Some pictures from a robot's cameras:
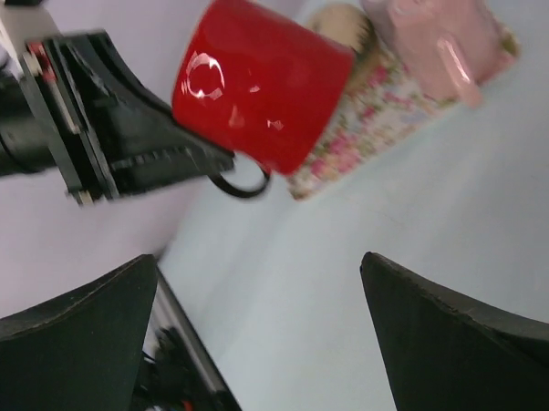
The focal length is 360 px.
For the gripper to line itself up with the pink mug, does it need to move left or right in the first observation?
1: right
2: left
1: right
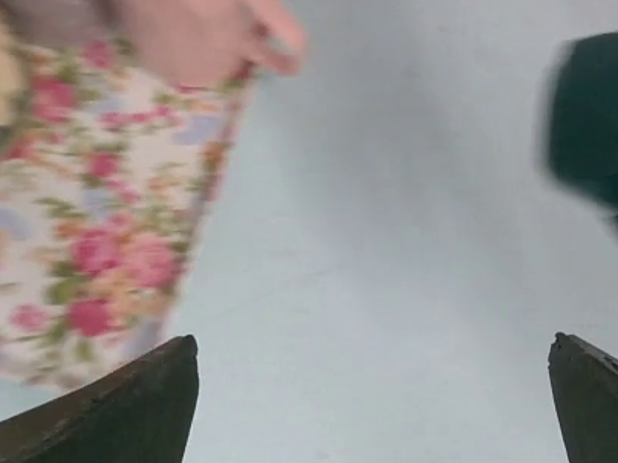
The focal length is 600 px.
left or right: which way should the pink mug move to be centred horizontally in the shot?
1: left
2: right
2: right
